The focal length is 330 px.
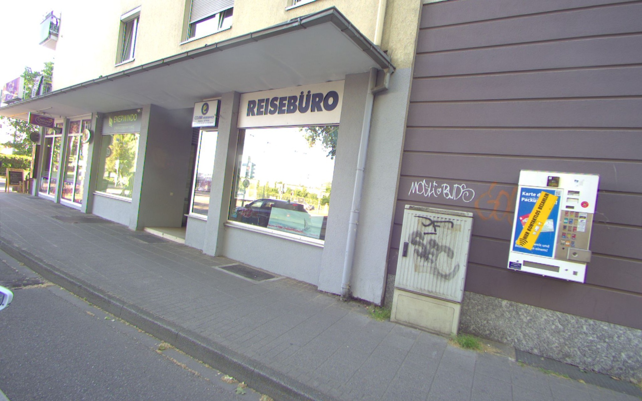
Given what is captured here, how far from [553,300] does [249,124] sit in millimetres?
5380

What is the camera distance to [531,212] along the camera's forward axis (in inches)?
135

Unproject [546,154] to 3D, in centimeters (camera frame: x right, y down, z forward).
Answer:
(246, -58, 362)

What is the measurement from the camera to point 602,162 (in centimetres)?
339

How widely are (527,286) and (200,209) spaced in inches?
248

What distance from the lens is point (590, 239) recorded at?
318 centimetres

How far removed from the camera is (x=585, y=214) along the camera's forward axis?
126 inches

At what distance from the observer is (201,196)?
726cm

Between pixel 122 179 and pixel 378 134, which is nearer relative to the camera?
pixel 378 134

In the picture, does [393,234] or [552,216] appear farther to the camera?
[393,234]

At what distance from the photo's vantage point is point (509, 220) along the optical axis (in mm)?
3756

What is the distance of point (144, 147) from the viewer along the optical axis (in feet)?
27.8

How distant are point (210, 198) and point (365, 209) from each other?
3518 mm

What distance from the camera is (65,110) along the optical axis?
1083 cm

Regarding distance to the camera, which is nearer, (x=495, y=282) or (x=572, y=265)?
(x=572, y=265)

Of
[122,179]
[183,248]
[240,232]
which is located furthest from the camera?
[122,179]

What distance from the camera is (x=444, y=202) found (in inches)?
161

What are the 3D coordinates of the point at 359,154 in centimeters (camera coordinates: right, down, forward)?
(52, -73, 461)

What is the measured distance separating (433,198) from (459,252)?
0.77 metres

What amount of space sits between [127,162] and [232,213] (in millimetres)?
6236

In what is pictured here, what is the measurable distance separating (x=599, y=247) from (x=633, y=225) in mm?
348

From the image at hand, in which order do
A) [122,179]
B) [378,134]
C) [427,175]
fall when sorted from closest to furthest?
[427,175] → [378,134] → [122,179]

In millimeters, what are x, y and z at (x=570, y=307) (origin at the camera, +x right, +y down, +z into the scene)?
(2591, 985, 3448)
